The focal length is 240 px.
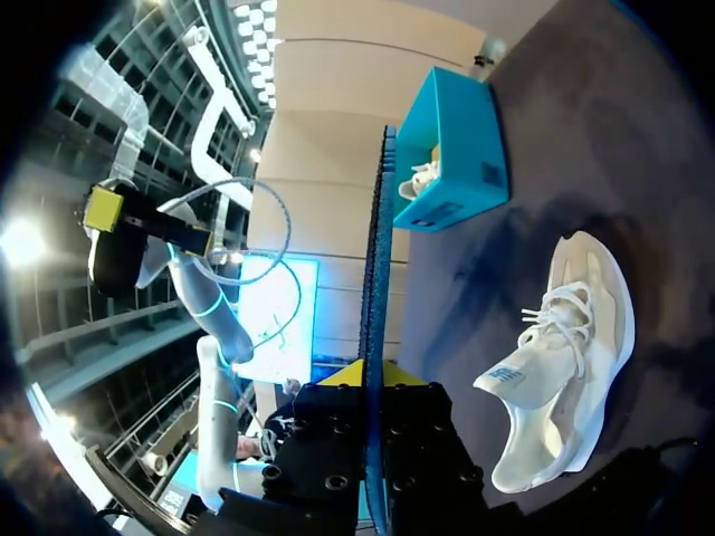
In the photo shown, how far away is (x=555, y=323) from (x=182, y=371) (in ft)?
22.41

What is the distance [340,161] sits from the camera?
6.413ft

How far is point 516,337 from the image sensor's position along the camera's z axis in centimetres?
31.5

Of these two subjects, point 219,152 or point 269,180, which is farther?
point 219,152

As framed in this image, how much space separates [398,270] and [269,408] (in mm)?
2126

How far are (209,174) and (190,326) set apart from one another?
3.57m

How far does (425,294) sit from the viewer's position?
0.73m

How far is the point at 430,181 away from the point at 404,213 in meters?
0.10

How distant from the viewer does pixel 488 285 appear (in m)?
0.41

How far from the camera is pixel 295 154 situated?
6.172ft

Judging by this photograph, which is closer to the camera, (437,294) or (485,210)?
(485,210)

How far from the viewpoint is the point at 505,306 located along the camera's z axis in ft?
1.16

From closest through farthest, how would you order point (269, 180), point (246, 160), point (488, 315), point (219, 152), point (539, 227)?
point (539, 227) < point (488, 315) < point (269, 180) < point (219, 152) < point (246, 160)

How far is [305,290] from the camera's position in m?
1.80

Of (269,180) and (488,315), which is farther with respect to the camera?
(269,180)

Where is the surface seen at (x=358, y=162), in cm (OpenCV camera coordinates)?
(-14.1, -102.9, 198.2)

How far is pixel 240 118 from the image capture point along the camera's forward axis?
4.20 meters

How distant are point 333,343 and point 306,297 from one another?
1.875 feet

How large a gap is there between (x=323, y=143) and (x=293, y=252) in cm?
106.0

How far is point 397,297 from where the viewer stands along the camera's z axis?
7.102 feet

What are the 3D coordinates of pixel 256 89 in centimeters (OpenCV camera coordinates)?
(-293.7, -464.4, 398.0)

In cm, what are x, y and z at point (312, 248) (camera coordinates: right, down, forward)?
(-52.5, -22.6, 196.8)

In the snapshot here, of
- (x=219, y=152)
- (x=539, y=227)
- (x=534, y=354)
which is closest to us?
(x=534, y=354)
